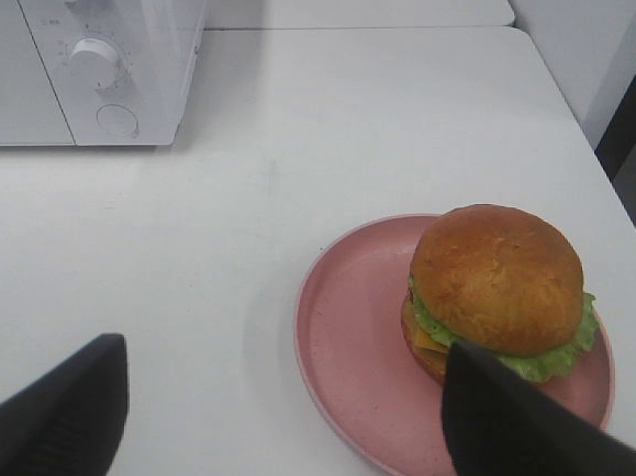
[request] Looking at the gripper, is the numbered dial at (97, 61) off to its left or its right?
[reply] Left, as far as I can tell.
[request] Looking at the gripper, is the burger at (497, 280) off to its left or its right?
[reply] Right, as far as I can tell.
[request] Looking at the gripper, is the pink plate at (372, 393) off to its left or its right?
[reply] Right, as far as I can tell.
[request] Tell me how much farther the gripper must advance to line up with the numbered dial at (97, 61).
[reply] Approx. 351 mm.
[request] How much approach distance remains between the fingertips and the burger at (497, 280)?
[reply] Still 177 mm.
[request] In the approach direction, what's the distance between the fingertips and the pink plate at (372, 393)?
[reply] 199 mm along the approach axis.
